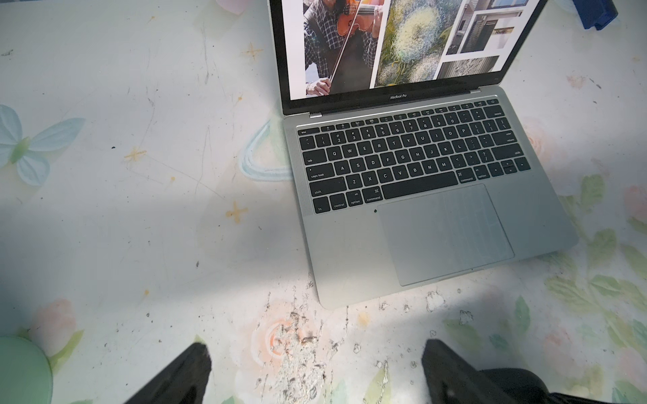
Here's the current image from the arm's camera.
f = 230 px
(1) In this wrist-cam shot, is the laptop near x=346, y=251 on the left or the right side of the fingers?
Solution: right
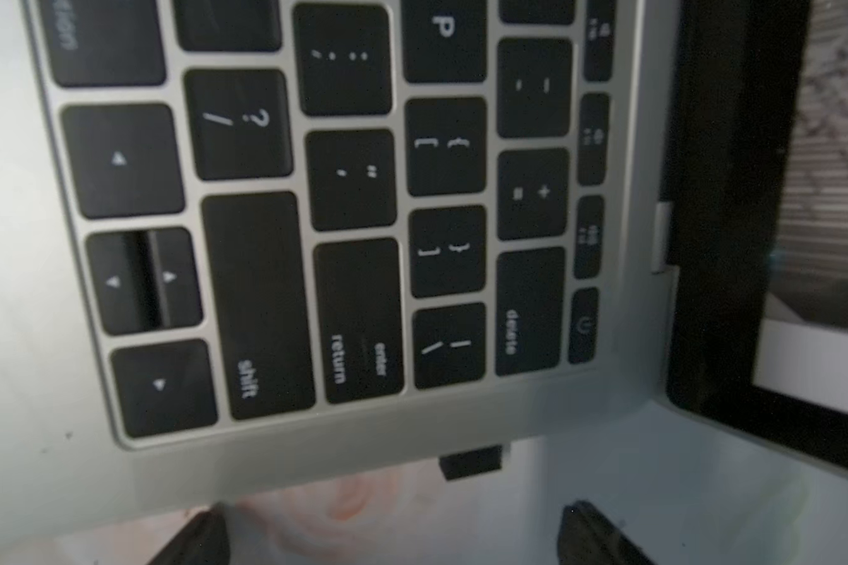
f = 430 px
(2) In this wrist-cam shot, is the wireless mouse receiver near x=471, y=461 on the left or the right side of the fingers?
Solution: right
